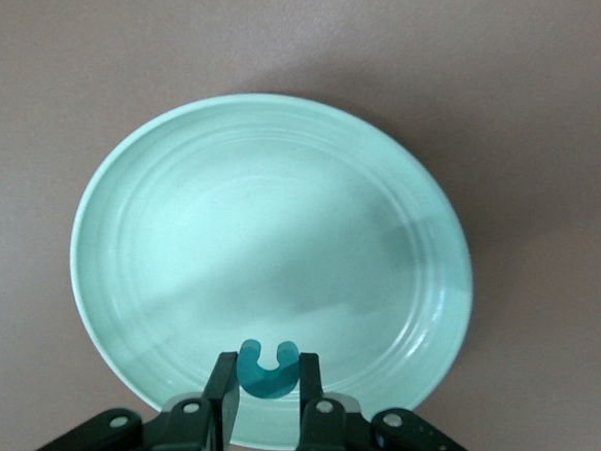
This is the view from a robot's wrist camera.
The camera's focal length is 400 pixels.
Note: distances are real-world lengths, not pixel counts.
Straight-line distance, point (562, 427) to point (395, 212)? 17.4 centimeters.
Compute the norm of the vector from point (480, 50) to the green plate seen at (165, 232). 17.0 centimeters.
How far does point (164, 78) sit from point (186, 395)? 13.9 centimeters.
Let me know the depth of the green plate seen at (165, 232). 20.6 centimeters.
